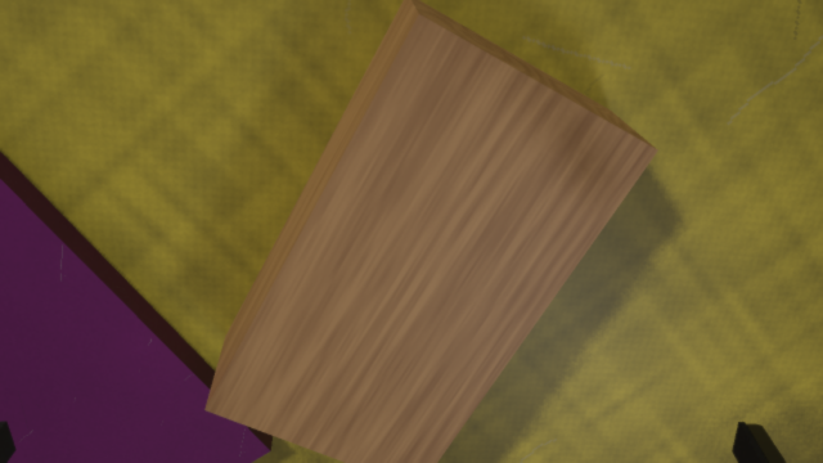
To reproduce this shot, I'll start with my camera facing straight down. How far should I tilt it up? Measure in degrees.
roughly 25 degrees
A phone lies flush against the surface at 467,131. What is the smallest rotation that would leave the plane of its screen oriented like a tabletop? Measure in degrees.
roughly 0 degrees
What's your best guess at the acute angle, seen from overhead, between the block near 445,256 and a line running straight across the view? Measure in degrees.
roughly 61 degrees
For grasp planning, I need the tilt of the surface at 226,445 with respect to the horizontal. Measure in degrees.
roughly 0 degrees
